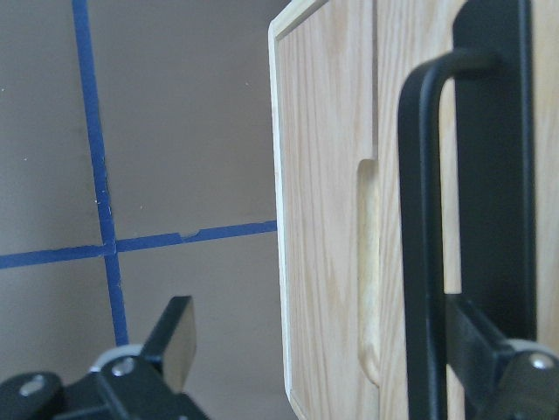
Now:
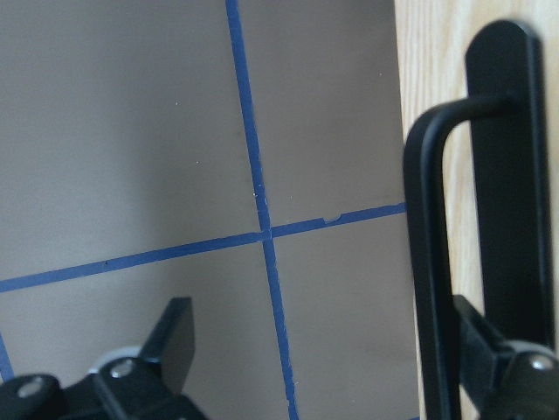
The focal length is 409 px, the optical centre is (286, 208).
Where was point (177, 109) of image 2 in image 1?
[4, 98]
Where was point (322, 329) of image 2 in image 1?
hidden
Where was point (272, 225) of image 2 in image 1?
[116, 238]
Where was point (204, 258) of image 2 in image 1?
[31, 272]
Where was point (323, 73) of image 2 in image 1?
[182, 76]
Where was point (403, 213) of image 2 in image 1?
[271, 232]
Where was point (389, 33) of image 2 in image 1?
[257, 42]
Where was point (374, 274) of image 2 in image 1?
[236, 298]
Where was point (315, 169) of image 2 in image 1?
[171, 178]
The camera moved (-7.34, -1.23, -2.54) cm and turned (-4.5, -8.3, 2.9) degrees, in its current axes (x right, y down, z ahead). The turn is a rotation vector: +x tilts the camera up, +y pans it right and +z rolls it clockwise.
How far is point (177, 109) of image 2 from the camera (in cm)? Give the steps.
In image 1: (4, 98)
Lens distortion: small
With the camera's turn undone = (4, 98) rotated by (4.5, 8.3, -2.9) degrees = (74, 86)
Parallax in x = 74 - 177 = -103 px
Pixels from centre = 74 - 286 = -212 px
Depth = (focal length * move right - pixels from centre * move ahead) / parallax = (409 * (-7.34) - (-212) * (-2.54)) / (-103) = (-3002.06 - 538.48) / (-103) = -3540.54 / (-103) = 34.4 cm
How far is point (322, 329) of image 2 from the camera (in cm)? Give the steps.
In image 1: hidden, so can't triangulate
Depth: about 40.1 cm
